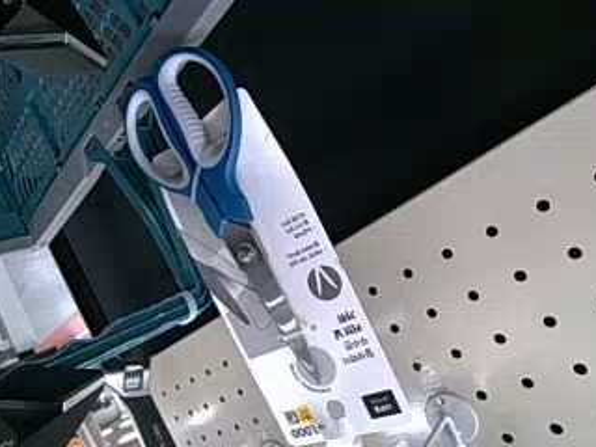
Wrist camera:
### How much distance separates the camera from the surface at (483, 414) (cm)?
25.1 centimetres

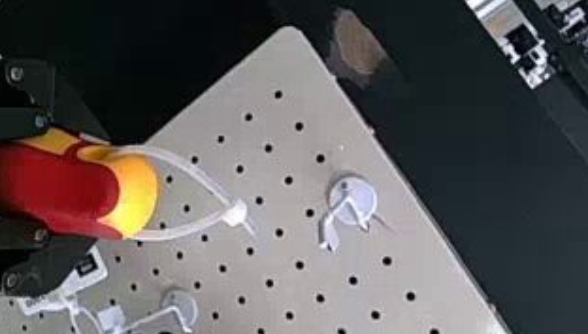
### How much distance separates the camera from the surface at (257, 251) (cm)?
31.8 centimetres

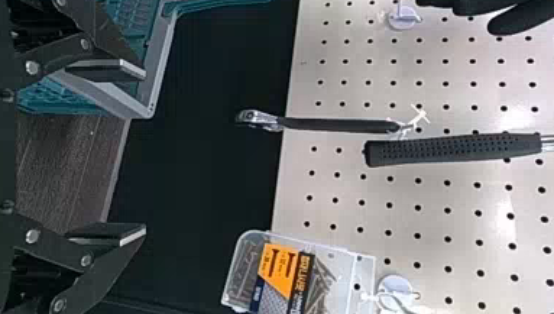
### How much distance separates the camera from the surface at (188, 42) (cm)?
49.4 centimetres

